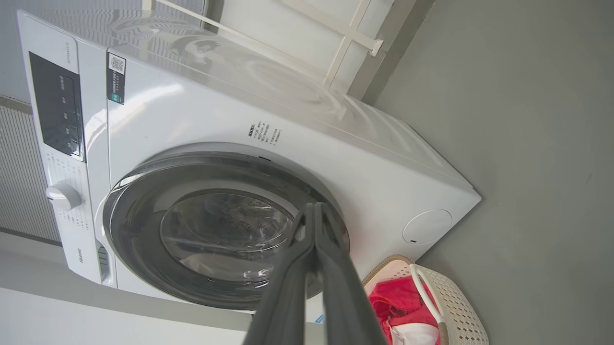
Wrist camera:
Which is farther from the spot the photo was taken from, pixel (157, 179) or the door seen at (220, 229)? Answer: door seen at (220, 229)
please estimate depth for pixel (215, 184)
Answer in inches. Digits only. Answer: 14.3
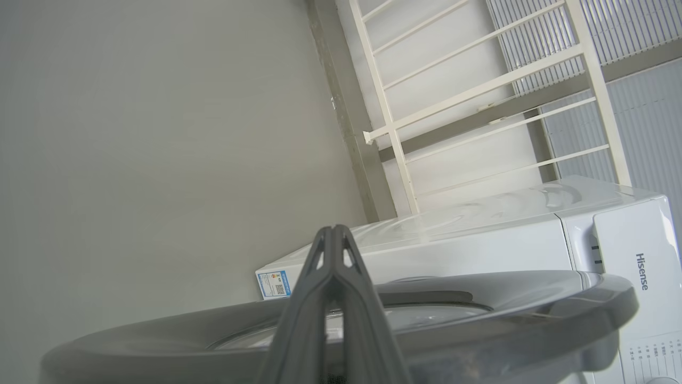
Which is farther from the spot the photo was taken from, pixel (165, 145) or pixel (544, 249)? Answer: pixel (165, 145)
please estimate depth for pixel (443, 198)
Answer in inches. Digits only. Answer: 49.3
